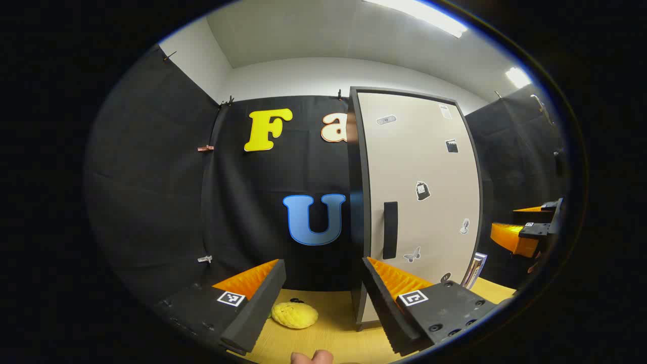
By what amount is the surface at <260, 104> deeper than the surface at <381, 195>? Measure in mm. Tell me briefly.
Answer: Around 566 mm, I think.
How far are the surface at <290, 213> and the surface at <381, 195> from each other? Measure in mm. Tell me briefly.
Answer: roughly 549 mm
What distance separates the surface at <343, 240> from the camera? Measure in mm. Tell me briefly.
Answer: Somewhere near 775 mm.
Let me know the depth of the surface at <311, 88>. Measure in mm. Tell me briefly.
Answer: Somewhere near 1000 mm.
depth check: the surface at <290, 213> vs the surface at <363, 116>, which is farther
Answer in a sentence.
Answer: The surface at <290, 213> is further away.
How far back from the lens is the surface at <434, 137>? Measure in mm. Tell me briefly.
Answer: 342 mm or so.
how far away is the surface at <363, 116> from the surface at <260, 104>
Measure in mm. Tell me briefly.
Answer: Just about 852 mm.
